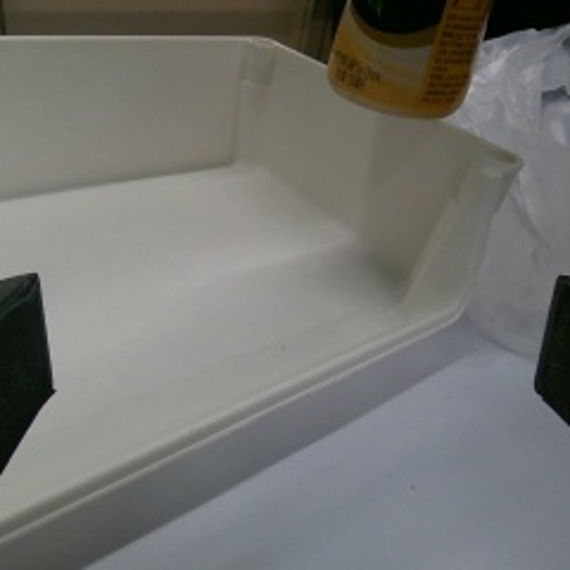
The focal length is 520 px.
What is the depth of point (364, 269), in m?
0.276
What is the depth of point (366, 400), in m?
0.207
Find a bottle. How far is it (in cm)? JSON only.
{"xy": [404, 41], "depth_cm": 19.8}
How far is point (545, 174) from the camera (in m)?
0.271
